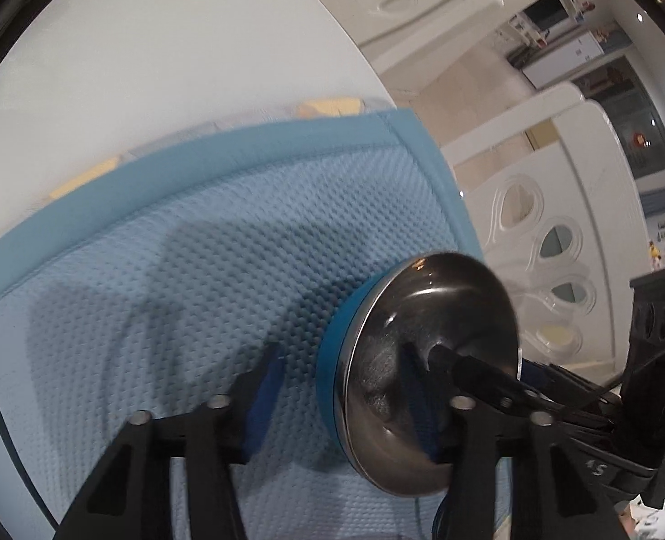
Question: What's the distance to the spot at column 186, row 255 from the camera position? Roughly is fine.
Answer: Roughly 0.13 m

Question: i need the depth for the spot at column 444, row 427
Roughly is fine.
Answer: Roughly 0.07 m

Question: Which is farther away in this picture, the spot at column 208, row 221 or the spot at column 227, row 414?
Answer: The spot at column 208, row 221

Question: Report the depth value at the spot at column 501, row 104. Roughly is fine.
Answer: Roughly 2.03 m

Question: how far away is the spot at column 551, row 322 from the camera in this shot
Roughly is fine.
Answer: Roughly 0.25 m

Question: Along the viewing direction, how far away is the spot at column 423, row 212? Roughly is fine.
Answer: Roughly 0.20 m

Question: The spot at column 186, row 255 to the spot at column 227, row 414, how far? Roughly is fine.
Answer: Roughly 0.09 m

